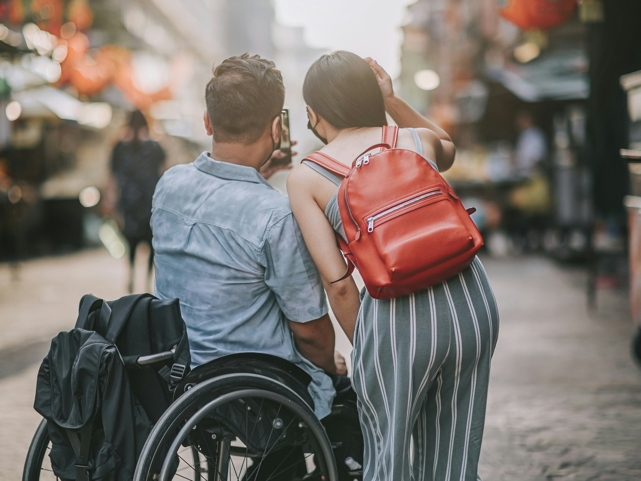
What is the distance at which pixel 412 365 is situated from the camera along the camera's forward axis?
2279 mm

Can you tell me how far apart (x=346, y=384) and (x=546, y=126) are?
15.4 metres

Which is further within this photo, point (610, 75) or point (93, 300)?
point (610, 75)

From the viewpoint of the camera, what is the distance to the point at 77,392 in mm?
2216

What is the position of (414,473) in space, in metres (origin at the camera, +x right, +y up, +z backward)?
(0.30, -0.75, -2.54)

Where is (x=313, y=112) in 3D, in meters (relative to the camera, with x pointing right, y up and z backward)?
(-0.02, 0.41, -2.52)

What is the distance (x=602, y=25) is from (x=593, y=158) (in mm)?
1862

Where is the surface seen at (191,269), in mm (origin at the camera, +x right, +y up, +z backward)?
(-419, -93, -2565)

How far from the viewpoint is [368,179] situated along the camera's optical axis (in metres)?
2.23

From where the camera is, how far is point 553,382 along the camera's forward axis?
5.49 metres

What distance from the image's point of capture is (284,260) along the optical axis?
2.45 metres

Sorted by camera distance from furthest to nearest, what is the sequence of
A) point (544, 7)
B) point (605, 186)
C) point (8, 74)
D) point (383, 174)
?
point (8, 74) → point (605, 186) → point (544, 7) → point (383, 174)

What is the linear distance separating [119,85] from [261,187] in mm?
19001

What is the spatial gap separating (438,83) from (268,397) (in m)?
27.3

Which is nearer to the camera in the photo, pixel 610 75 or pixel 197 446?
pixel 197 446

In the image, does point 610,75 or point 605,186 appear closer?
point 610,75

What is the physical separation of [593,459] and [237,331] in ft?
7.72

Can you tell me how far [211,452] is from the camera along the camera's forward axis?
251 centimetres

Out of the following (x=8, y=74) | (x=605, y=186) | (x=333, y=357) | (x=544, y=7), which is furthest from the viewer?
(x=8, y=74)

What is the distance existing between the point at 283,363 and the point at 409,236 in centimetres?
68

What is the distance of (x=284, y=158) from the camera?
9.53 feet

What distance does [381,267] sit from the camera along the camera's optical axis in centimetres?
219

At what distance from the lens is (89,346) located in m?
2.22
